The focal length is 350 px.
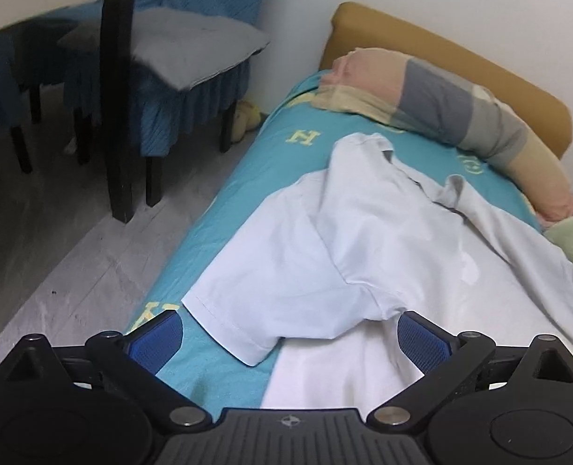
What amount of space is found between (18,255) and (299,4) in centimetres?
108.3

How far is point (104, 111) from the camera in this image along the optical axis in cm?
62.0

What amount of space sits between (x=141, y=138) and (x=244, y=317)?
604 millimetres

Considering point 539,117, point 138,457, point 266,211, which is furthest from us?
point 539,117

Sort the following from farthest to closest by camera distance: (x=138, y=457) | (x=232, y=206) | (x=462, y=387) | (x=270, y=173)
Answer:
(x=270, y=173), (x=232, y=206), (x=462, y=387), (x=138, y=457)

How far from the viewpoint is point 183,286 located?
1.046 ft

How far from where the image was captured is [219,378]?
25.4cm

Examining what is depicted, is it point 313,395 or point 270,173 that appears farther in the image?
point 270,173

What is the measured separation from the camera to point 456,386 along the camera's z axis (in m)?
0.067

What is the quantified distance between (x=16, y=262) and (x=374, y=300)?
810mm

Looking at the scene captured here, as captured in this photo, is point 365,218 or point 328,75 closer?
point 365,218

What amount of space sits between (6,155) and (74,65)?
1.528ft

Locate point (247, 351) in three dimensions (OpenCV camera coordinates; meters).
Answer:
(-0.032, 0.096, 0.270)

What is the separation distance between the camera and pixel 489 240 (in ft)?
1.449

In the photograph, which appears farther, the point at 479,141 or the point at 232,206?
the point at 479,141

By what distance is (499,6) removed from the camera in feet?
2.409

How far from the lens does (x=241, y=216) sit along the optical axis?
392 mm

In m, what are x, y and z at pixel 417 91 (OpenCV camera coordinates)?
(0.258, -0.278, 0.615)

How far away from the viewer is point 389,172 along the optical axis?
1.544 ft

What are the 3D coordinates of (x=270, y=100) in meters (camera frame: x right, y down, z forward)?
(-0.058, -0.472, 1.189)

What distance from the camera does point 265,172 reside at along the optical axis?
461 mm

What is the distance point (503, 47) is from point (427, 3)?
0.274m

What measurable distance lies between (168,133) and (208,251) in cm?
51.6
